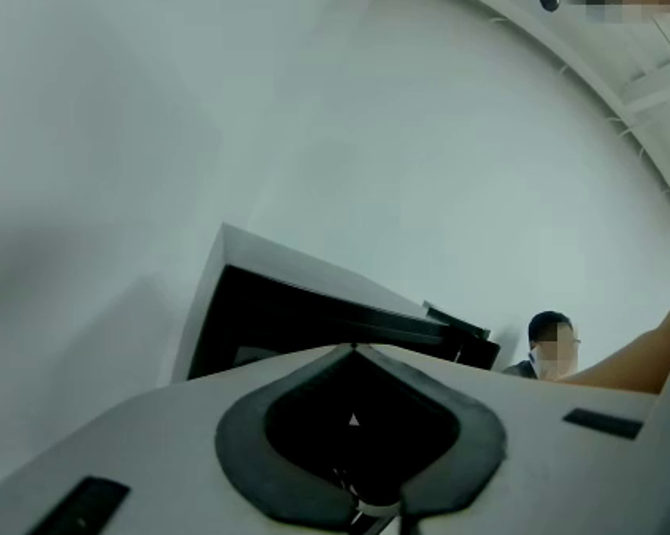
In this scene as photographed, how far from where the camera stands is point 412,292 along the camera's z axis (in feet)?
3.256

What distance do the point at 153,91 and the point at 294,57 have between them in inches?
28.02

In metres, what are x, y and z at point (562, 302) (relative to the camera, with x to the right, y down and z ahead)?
(1.268, 0.250, 1.039)

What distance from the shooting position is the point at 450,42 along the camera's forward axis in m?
0.803

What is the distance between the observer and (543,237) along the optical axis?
976 mm

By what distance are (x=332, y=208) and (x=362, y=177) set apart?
180 millimetres

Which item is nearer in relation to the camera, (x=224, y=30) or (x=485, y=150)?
(x=224, y=30)

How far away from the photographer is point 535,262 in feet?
3.265

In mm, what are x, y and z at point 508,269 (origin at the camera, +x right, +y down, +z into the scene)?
(828, 32, 994)

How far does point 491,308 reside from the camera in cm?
102.1

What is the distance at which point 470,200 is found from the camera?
3.077 ft

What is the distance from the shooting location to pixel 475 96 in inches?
33.68

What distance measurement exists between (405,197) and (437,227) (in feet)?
0.625

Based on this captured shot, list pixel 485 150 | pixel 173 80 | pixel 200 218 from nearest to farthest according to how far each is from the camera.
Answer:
1. pixel 173 80
2. pixel 200 218
3. pixel 485 150

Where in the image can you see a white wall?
(127,108)

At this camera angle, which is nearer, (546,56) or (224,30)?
(224,30)

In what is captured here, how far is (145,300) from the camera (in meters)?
0.618

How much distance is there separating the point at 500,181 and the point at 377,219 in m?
0.640
